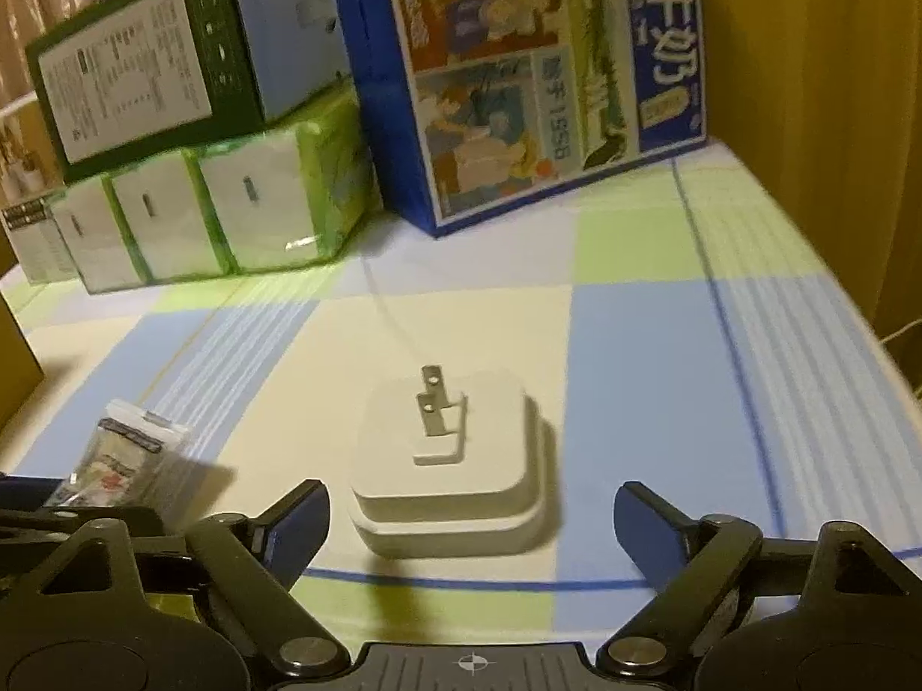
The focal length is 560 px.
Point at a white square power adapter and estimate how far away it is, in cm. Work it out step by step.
Pixel: (450, 471)
Endpoints: (353, 464), (545, 458)
Size in pixels = √((545 − 353)² + (464 − 458)²) = 192 px
Physical size ≈ 6.2 cm
Depth = focal length × physical size ÷ size in pixels = 560 × 6.2 ÷ 192 = 18.1 cm
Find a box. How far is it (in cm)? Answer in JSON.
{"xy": [525, 35], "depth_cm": 32.2}
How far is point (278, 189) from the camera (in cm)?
32.9
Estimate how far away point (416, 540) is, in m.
0.169
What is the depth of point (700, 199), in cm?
36.3
